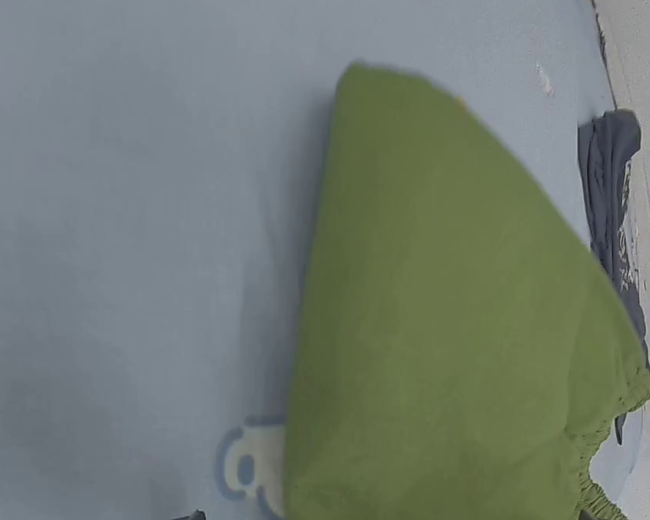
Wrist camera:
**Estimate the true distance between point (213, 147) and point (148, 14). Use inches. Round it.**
2in

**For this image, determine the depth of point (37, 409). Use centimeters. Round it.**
8cm

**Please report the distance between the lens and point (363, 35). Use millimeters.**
173mm

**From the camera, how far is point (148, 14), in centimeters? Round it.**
11cm

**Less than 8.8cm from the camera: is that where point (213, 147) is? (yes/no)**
no

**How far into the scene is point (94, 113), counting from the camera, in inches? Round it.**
4in

